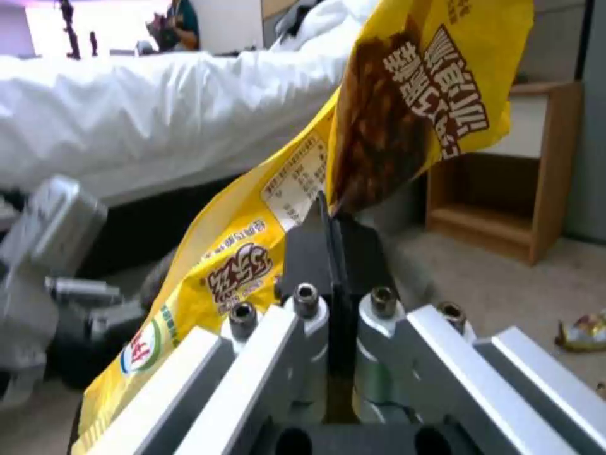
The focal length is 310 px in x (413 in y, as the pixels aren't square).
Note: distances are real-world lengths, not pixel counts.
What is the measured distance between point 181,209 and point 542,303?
1.014m

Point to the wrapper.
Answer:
(404, 95)

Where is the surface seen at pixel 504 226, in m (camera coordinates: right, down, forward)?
(0.721, -0.009, 1.099)

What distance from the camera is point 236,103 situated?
0.747 m

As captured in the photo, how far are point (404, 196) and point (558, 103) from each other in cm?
54.0

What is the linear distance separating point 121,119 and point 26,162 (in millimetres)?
187

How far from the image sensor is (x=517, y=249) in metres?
1.046

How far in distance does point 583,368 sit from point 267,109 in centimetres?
84.0

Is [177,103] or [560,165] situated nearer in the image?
[177,103]

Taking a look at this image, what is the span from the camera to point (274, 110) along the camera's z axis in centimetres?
80.4

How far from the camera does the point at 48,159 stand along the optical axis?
637mm

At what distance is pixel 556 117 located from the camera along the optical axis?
920 millimetres

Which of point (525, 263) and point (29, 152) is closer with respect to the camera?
point (29, 152)

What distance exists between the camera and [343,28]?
3.579ft

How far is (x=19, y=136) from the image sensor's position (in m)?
0.614

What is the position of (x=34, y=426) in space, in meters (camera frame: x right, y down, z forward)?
(-0.555, 0.304, 0.633)

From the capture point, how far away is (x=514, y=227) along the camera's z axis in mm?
1081

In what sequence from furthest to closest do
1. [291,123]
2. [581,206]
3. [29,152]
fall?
[581,206]
[291,123]
[29,152]
